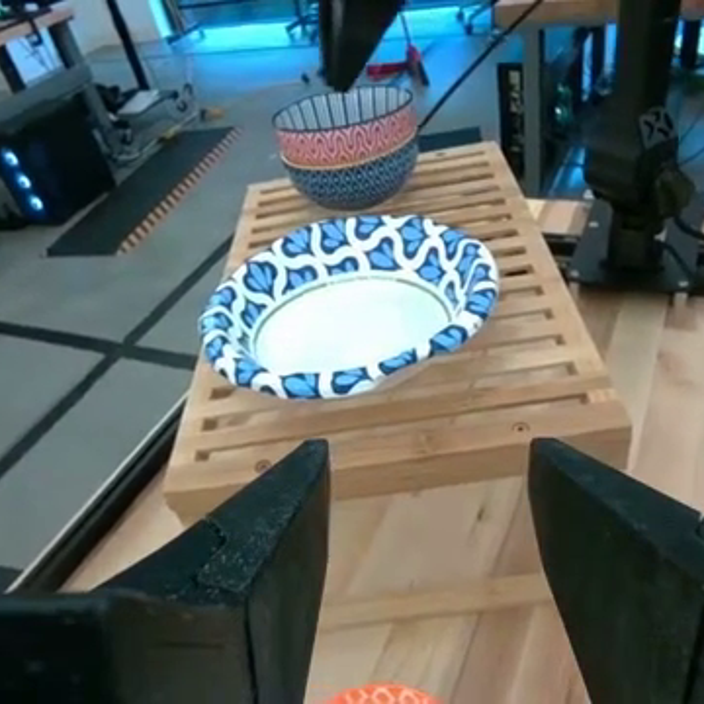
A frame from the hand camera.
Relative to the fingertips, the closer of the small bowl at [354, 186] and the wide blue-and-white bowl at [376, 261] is the wide blue-and-white bowl.
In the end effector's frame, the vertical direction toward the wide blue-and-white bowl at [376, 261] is down.
